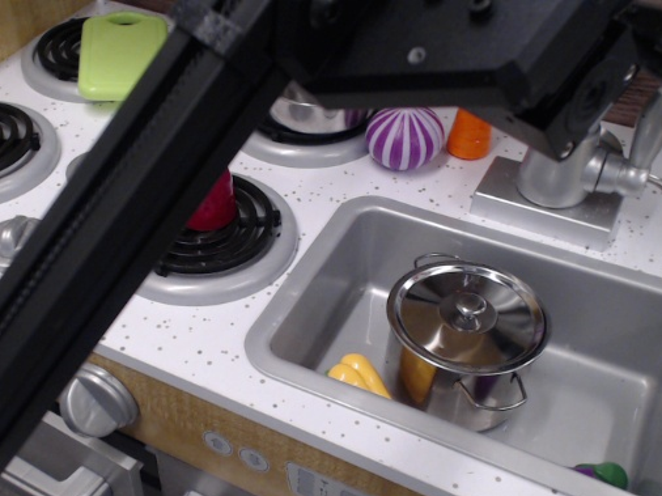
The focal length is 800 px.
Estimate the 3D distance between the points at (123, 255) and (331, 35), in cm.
6.7
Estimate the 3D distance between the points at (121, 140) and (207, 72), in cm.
2.5
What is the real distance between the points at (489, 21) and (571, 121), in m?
0.04
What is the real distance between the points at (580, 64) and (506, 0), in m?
0.03
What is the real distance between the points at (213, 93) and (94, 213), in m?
0.04
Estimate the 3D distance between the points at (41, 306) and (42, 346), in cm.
0.9
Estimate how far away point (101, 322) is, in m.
0.19
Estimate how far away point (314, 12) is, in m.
0.17
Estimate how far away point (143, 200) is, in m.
0.17
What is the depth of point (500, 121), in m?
0.20
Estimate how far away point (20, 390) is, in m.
0.18
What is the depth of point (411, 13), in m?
0.17
